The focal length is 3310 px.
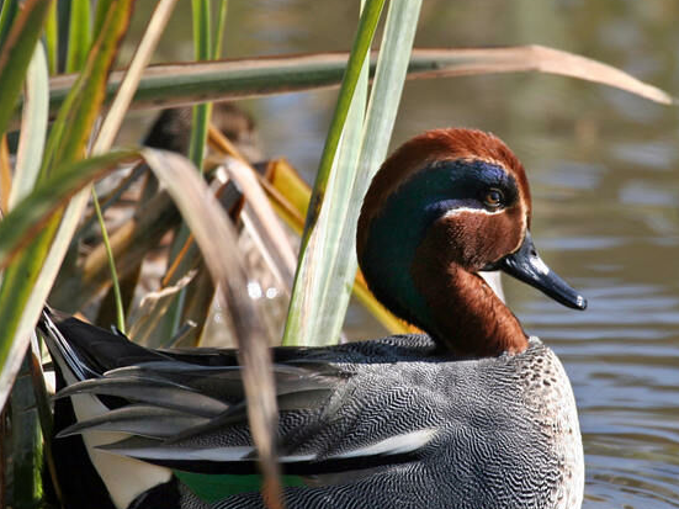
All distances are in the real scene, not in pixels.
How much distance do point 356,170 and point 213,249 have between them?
4.08 m

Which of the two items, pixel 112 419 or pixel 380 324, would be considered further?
pixel 380 324

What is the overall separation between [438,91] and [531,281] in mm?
9452

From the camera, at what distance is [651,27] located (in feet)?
67.2

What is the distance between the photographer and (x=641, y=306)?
1234 cm

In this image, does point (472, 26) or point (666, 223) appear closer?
point (666, 223)

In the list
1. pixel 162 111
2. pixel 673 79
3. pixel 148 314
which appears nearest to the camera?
pixel 148 314

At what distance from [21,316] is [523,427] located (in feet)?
10.8

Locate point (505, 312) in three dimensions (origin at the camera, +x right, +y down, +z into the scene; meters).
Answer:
(0.44, 0.15, 8.79)

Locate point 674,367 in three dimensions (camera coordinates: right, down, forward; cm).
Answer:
(112, 38, 1111)

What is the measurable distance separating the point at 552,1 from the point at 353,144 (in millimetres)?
13796

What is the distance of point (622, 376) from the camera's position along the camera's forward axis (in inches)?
433

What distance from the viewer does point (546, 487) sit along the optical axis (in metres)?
8.19

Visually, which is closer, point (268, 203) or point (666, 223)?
point (268, 203)

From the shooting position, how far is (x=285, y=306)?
38.9 feet

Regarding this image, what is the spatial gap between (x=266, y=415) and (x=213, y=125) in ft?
27.1

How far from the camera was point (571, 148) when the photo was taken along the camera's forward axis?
16486 millimetres

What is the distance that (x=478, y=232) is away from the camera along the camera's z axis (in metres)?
8.58

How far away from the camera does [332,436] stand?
7738 mm

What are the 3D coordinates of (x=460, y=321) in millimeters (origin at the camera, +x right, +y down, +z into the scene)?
(313, 173, 8590)

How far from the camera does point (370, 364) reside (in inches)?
317

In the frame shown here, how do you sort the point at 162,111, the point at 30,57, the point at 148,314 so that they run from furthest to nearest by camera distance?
the point at 162,111
the point at 148,314
the point at 30,57

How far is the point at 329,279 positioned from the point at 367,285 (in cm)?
48
